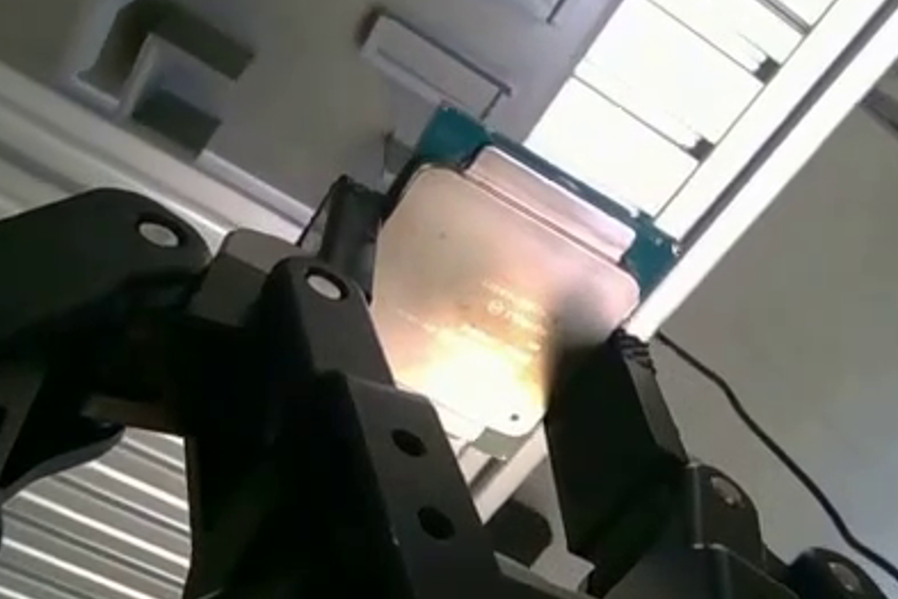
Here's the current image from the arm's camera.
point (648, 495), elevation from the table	26.1 cm.
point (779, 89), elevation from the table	0.0 cm.
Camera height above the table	35.4 cm.
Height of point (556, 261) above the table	23.2 cm.
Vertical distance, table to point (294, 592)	30.3 cm.
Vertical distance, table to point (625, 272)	23.1 cm.
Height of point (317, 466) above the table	29.0 cm.
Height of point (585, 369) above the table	23.2 cm.
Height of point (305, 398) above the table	28.2 cm.
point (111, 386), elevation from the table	27.4 cm.
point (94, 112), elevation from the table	0.0 cm.
